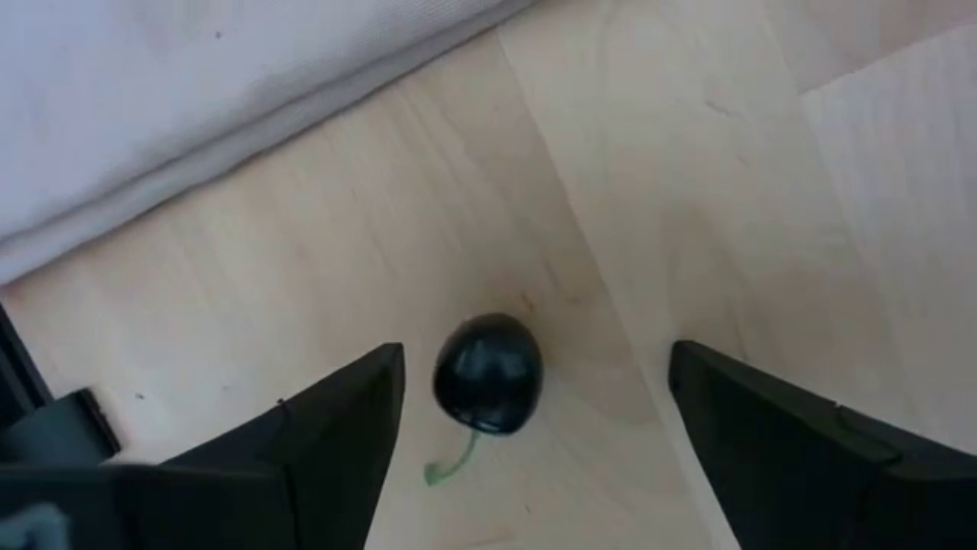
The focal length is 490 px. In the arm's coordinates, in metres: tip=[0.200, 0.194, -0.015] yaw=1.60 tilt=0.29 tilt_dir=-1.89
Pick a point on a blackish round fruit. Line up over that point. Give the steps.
Blackish round fruit: pixel (489, 373)
Spot straight below the gripper: (538, 361)
Offset right in the image: about -0.007 m
Offset up in the image: about 0.003 m
Image right, in the arm's axes = (cos(yaw), sin(yaw)) = (cos(1.60), sin(1.60)) = (-0.029, 1.000)
Image up, in the arm's axes = (-sin(yaw), cos(yaw)) = (-1.000, -0.029)
Move = offset right * image right + offset up * image up = -0.007 * (-0.029, 1.000) + 0.003 * (-1.000, -0.029) = (-0.003, -0.007) m
Target = tip + move = (0.200, 0.194) + (-0.003, -0.007) = (0.197, 0.187) m
Distance to move = sqrt((-0.003)^2 + (-0.007)^2) = 0.008 m
Lined up already (within 0.02 m)? 0.008 < 0.02, so yes
